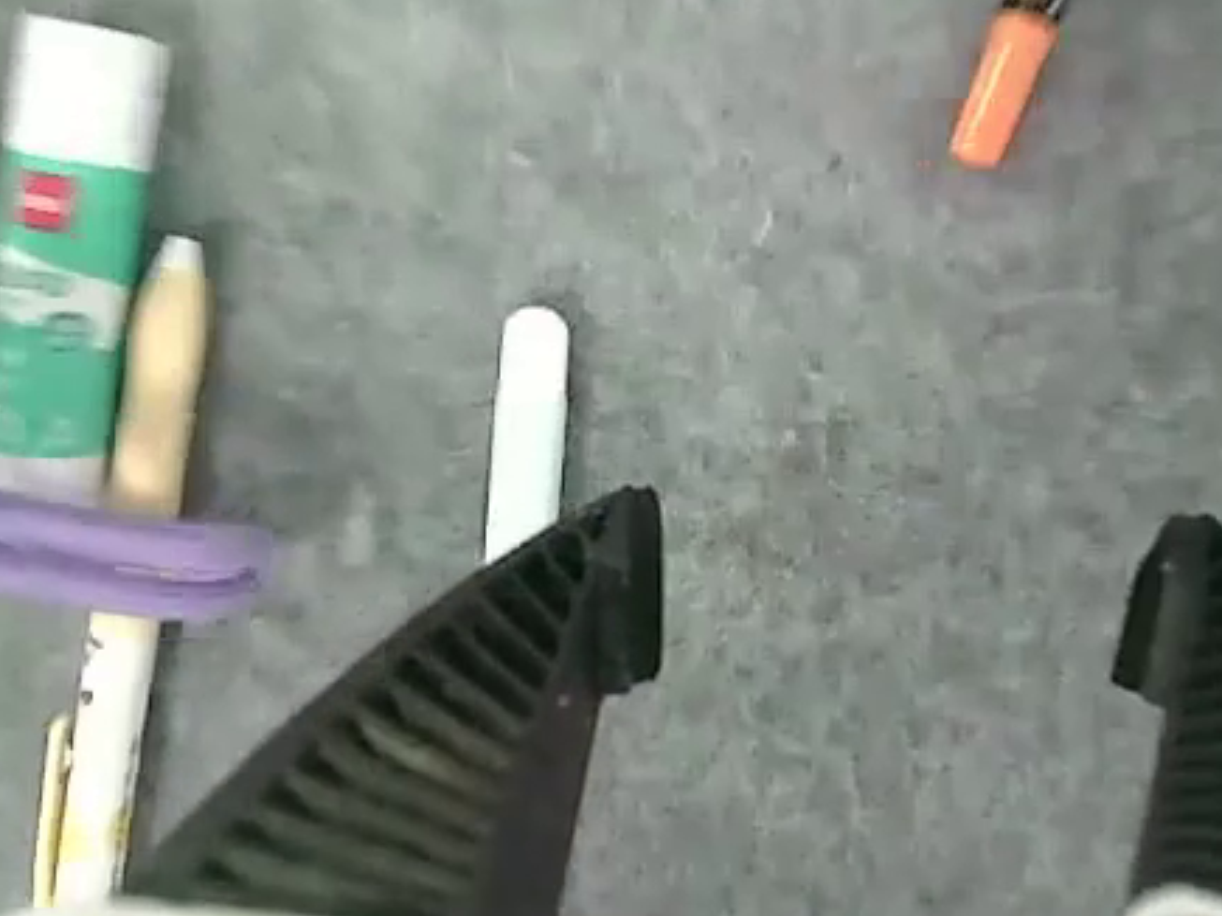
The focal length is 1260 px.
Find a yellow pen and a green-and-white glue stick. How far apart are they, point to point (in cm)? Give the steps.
Yellow pen: at (91, 746), depth ≈ 21.5 cm
Green-and-white glue stick: at (85, 85), depth ≈ 19.9 cm
Gap across the image ≈ 10.9 cm
Depth gap = 21.5 - 19.9 = 1.6 cm
Total distance = √(gap across the image² + depth gap²) = √(10.9² + 1.6²) = 11.0 cm
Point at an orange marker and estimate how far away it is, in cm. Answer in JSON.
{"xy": [973, 147], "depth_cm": 22.2}
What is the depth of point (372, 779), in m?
0.089
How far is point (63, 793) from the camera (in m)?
0.221
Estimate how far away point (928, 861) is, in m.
0.237
